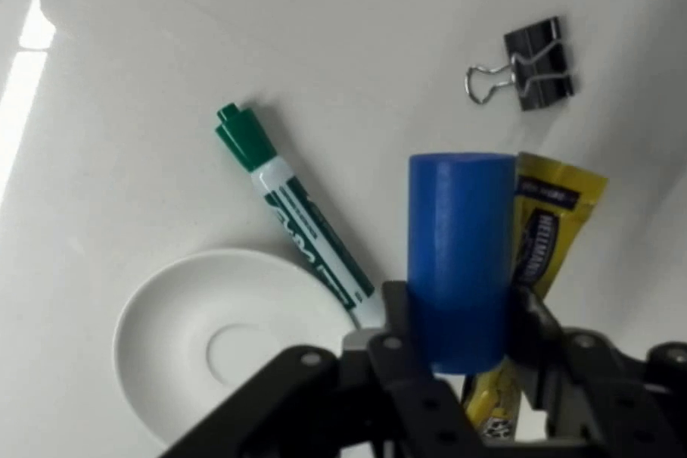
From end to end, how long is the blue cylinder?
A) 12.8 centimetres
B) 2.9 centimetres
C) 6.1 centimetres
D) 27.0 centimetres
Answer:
C) 6.1 centimetres
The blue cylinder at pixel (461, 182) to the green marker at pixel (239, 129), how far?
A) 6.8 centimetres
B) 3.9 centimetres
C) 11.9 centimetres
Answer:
C) 11.9 centimetres
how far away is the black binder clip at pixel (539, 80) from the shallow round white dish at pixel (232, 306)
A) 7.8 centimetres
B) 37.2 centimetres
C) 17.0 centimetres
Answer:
C) 17.0 centimetres
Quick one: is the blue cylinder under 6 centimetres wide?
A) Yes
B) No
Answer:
A) Yes
